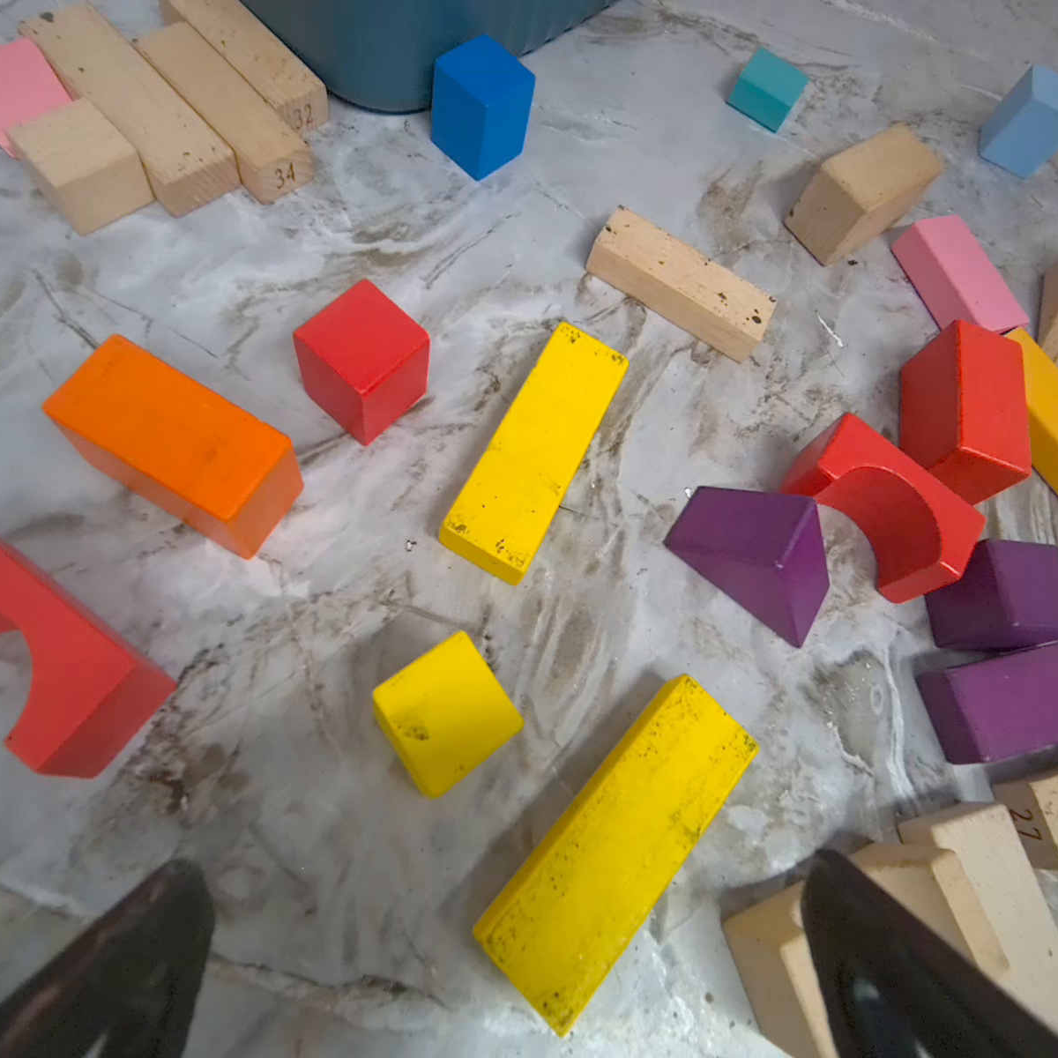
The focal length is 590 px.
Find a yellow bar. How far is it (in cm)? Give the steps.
Location: (555, 931)
Opposite edges: (515, 986), (719, 706)
Span in the image = √((719 - 515)² + (986 - 706)²) = 346 px
Real span ≈ 8.6 cm
Distance from the camera = focal length · real span / span in the image = 590 · 8.6 / 346 = 14.7 cm
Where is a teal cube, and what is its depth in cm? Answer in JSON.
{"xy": [772, 82], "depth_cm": 28.2}
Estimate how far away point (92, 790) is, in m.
0.150
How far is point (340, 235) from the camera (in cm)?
22.2
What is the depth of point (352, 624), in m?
0.175
